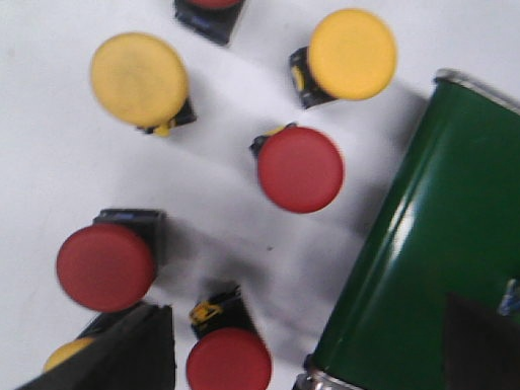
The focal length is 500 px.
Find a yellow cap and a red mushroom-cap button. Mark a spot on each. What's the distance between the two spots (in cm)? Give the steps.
Yellow cap: pixel (353, 50), depth ≈ 21.3 cm
Red mushroom-cap button: pixel (229, 364), depth ≈ 22.2 cm
Difference across the image ≈ 14.7 cm
Depth difference = 22.2 - 21.3 = 0.9 cm
Straight-line distance = √(difference across the image² + depth difference²) = √(14.7² + 0.9²) = 14.7 cm
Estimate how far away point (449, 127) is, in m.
0.227
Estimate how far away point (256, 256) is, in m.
0.292
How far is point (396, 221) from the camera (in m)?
0.232
